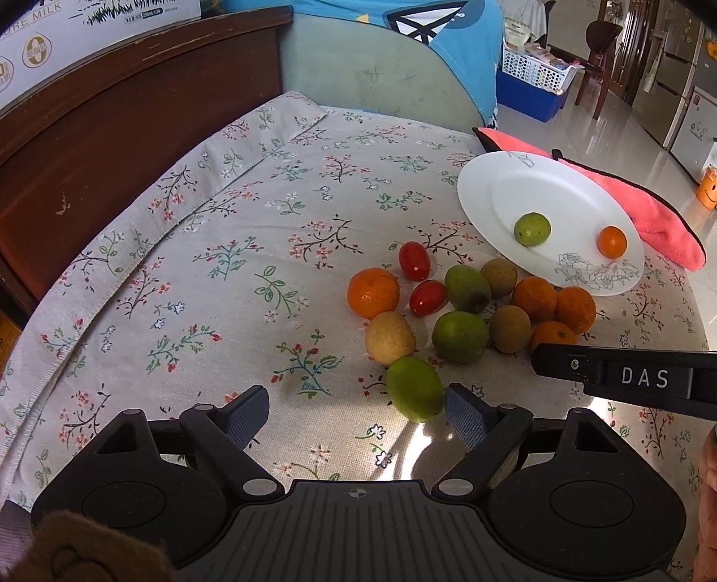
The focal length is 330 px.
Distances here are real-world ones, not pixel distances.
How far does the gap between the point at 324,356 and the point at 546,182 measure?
303mm

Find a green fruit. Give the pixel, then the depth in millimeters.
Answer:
(416,387), 158 millimeters

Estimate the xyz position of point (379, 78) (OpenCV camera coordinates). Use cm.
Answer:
(2.9, -32.5, 38.9)

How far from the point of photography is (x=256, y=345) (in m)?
0.20

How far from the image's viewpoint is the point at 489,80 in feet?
1.14

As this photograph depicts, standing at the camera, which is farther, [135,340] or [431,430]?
[135,340]

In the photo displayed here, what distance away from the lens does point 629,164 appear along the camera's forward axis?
1.23 meters

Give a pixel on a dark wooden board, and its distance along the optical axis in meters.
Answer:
(112, 134), 0.193 meters

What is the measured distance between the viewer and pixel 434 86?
0.37 m

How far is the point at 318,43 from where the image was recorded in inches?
14.31

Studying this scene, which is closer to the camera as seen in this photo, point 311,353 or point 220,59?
point 311,353

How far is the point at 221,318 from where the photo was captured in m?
0.21

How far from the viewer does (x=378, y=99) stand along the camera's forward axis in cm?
41.6

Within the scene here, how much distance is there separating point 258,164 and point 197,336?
0.23 m

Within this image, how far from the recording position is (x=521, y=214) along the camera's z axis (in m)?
0.28

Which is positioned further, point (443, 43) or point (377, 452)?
point (443, 43)

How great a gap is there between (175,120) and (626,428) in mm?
459

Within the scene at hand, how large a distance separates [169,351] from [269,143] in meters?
0.28

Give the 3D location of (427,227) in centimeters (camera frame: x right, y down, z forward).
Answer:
(5.5, -6.7, 26.1)
